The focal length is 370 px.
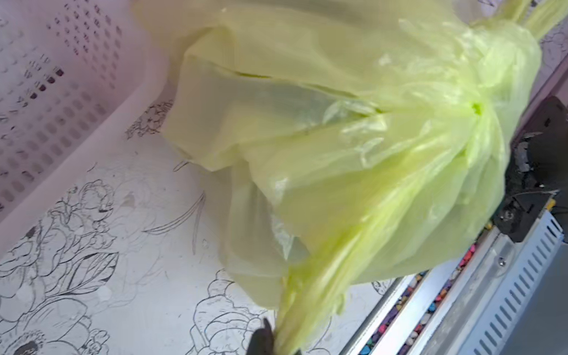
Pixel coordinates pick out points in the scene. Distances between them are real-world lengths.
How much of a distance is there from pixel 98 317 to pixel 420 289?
1.009ft

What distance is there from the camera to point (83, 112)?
1.046ft

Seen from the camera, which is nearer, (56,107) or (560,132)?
(56,107)

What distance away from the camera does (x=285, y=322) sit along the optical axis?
0.09 metres

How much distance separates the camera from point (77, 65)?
315 millimetres

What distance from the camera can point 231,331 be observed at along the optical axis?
338 millimetres

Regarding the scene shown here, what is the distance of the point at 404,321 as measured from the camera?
392 millimetres

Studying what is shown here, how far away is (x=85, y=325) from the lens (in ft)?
1.00

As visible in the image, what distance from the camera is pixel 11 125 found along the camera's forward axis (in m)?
0.30

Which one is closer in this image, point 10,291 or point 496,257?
point 10,291

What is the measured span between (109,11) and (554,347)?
54.9 centimetres

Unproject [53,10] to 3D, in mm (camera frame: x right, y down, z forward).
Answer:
(-186, -126, 284)

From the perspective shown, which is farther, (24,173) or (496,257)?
(496,257)

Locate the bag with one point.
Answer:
(337, 115)

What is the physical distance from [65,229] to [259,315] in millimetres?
180

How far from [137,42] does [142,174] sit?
12.4 centimetres

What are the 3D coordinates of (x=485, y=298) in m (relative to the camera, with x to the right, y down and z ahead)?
(0.221, 0.123, 0.426)

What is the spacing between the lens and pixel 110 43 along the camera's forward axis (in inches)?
10.61
